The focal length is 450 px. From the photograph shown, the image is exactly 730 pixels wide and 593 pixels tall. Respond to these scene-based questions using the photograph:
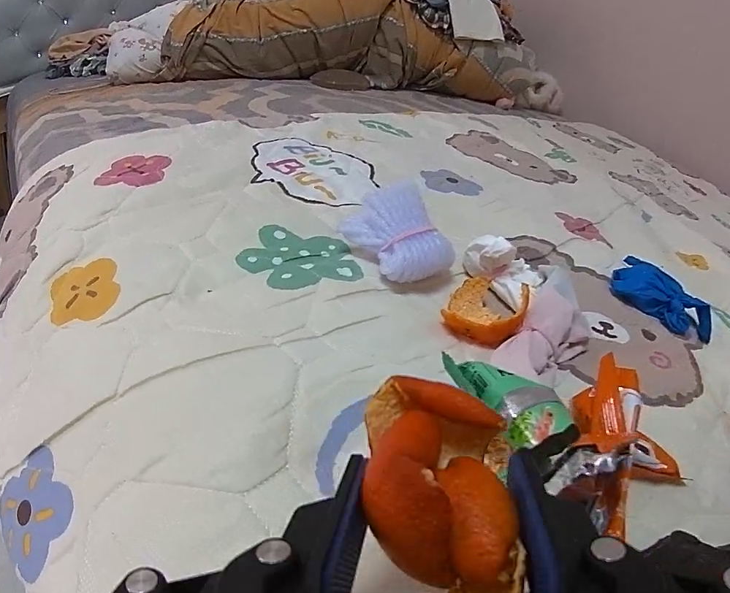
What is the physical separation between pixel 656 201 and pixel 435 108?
2.020 feet

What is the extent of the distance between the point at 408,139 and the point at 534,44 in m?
1.423

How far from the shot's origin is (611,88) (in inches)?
57.51

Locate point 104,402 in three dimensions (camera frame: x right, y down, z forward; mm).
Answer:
(-143, 51, 209)

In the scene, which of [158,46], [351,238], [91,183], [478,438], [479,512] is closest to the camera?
[479,512]

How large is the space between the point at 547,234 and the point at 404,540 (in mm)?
443

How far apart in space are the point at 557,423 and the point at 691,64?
1.773 meters

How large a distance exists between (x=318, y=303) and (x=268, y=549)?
221 millimetres

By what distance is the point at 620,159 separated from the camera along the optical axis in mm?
1094

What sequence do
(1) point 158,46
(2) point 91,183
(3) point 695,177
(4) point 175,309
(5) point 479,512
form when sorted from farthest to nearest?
(3) point 695,177 → (1) point 158,46 → (2) point 91,183 → (4) point 175,309 → (5) point 479,512

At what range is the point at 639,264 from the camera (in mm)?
409

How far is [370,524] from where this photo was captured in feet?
0.302

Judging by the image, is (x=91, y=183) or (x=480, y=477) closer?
(x=480, y=477)

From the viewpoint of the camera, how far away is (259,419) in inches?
8.07

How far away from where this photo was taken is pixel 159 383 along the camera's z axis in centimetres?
21.7

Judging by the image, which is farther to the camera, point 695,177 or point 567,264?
point 695,177

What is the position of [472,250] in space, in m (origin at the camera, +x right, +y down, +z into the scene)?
(0.084, -0.037, 0.347)

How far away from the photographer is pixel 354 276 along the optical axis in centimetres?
32.9

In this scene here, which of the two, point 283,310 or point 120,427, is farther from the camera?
point 283,310

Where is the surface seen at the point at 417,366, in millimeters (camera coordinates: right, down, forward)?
(30, 41, 255)

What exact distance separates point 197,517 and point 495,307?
0.826 ft

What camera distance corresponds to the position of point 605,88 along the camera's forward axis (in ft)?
4.847

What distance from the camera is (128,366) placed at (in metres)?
0.226
